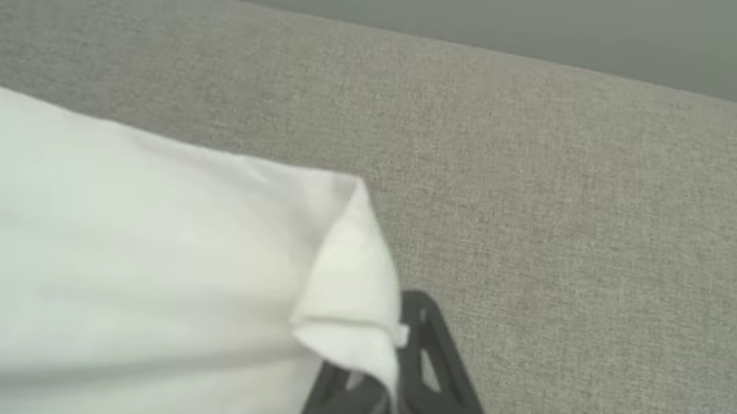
(1) How far off is the point at (487, 290) from whoever took this picture? Roughly is fine.
Solution: 268 mm
(2) Work out how far the point at (393, 210) is from the camera's viewpoint. Roughly is fine.
Solution: 285 mm
(3) What's farther from the viewpoint: the point at (553, 343) or the point at (643, 124)?
Solution: the point at (643, 124)
(4) Tell me whether the point at (185, 97) is closer to the camera than the point at (617, 1). Answer yes or no.
Solution: yes
(5) Distance, the point at (617, 1) to the point at (553, 343)? Roughly is fine.
Solution: 362 mm
(6) Is the point at (731, 176) less than 490 mm from the camera? Answer yes or no.
Solution: yes
